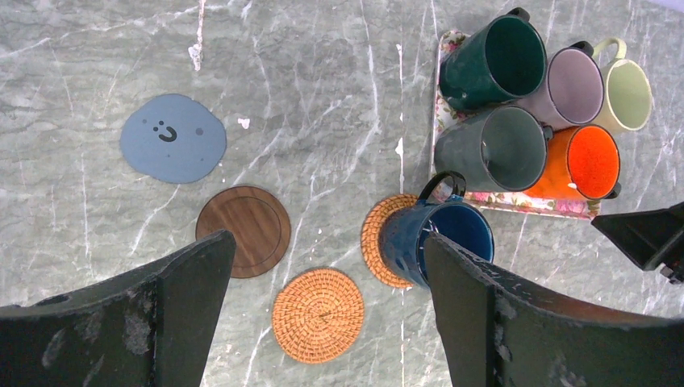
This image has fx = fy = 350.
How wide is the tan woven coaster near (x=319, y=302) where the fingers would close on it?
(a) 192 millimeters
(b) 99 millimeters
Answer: (b)
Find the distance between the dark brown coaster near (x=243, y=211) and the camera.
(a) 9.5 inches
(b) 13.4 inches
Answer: (b)
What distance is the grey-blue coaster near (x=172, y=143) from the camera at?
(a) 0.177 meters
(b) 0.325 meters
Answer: (b)
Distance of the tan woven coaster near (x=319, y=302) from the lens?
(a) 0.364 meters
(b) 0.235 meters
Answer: (a)
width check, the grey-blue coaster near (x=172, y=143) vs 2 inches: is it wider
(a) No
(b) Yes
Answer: (b)
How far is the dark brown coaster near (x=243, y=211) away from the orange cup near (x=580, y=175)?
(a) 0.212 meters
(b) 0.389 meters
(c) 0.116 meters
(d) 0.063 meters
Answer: (b)
